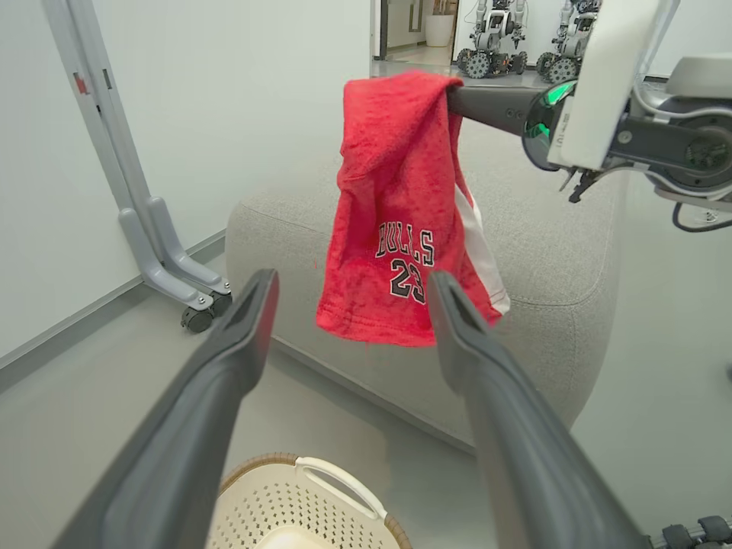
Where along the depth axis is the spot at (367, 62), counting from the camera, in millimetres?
about 1321 mm
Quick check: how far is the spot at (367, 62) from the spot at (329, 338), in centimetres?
about 116.3 cm
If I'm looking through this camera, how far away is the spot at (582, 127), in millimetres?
about 176 mm
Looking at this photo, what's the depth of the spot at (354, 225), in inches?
about 10.4 in
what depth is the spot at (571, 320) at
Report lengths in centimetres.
about 39.6 cm
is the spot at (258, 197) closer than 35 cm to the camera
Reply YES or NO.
NO
